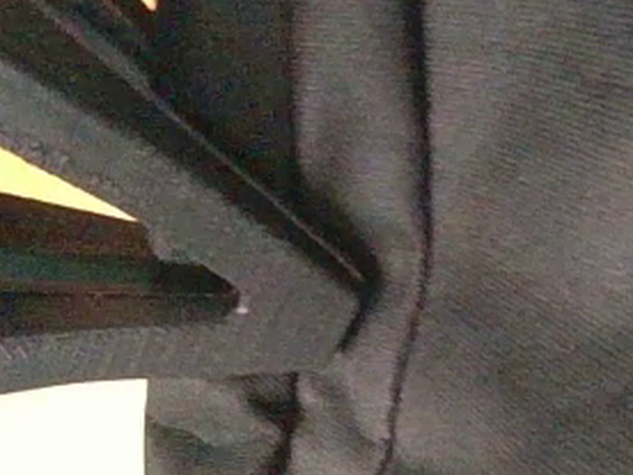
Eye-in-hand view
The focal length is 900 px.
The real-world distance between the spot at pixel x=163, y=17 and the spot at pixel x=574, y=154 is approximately 5.3 cm.
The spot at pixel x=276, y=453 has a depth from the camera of 14.4 cm.
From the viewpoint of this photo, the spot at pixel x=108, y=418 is 25.5 cm away.
